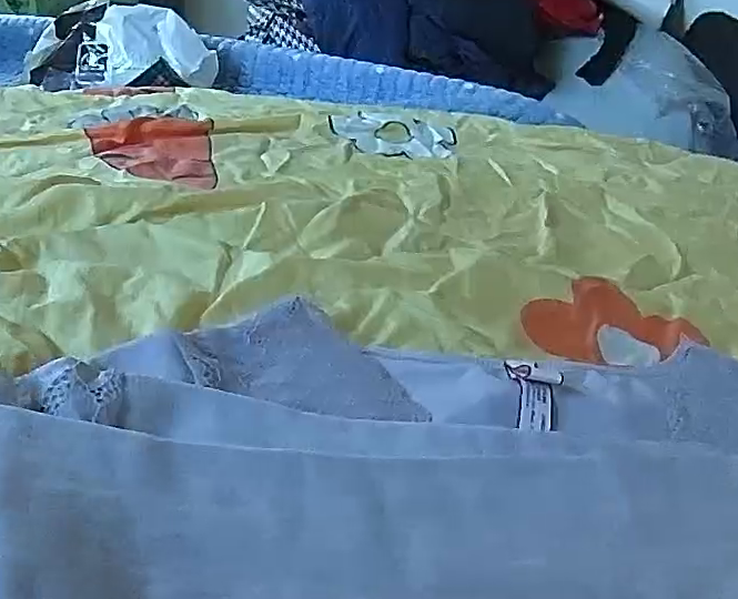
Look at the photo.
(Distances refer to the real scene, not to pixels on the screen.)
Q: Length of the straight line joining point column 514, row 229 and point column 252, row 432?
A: 263 millimeters
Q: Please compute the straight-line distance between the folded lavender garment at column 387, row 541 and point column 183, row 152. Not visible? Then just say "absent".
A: 365 millimeters
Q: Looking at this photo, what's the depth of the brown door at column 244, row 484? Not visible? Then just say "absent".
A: absent
